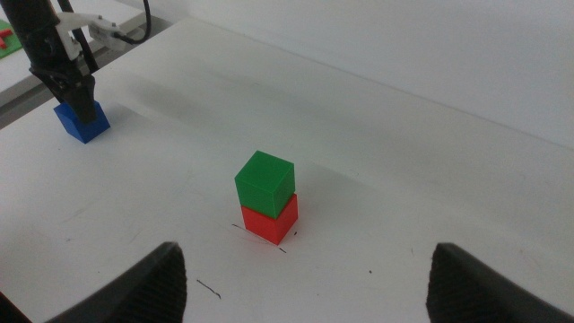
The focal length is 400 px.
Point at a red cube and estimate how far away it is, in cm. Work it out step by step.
Location: (270, 228)
Edge pixels: (246, 228), (297, 216)
Span in pixels = √((297 - 246)² + (228 - 216)²) = 52 px
Real span ≈ 6.7 cm
Depth = focal length · real span / span in pixels = 400 · 6.7 / 52 = 51.5 cm
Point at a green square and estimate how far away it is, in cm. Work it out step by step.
Location: (265, 176)
Edge pixels: (253, 210), (276, 157)
Span in pixels = √((276 - 253)² + (210 - 157)²) = 58 px
Real span ≈ 6.9 cm
Depth = focal length · real span / span in pixels = 400 · 6.9 / 58 = 47.6 cm
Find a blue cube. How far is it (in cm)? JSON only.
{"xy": [86, 131], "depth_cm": 63.0}
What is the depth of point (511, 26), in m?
0.538
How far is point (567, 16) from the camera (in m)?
0.491
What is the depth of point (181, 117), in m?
0.676
